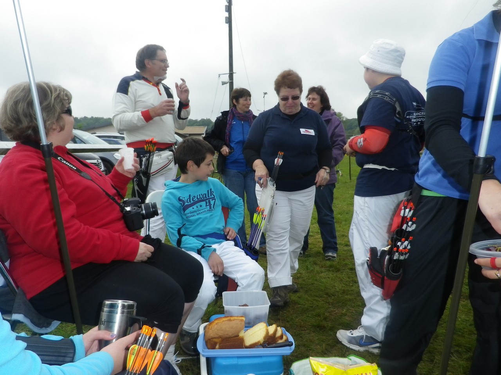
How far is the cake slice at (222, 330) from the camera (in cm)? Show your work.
Endpoints: (204, 331), (244, 331)
True size ≈ 18.3 cm
Size in the image = 244 - 204 = 40 px
Focal length ≈ 360 px
Depth = focal length · true size / size in the image = 360 · 18.3 / 40 = 164.7 cm
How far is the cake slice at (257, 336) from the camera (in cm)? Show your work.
Endpoints: (243, 342), (267, 329)
True size ≈ 12.8 cm
Size in the image = √((267 - 243)² + (342 - 329)²) = 27 px
Depth = focal length · true size / size in the image = 360 · 12.8 / 27 = 170.7 cm
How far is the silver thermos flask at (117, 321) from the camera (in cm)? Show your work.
Endpoints: (108, 299), (100, 349)
True size ≈ 18.1 cm
Size in the image = √((108 - 100)² + (349 - 299)²) = 51 px
Depth = focal length · true size / size in the image = 360 · 18.1 / 51 = 127.8 cm
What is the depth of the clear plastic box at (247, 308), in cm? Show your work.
Endpoints: (222, 304), (270, 304)
True size ≈ 26.3 cm
Size in the image = 270 - 222 = 48 px
Depth = focal length · true size / size in the image = 360 · 26.3 / 48 = 197.2 cm
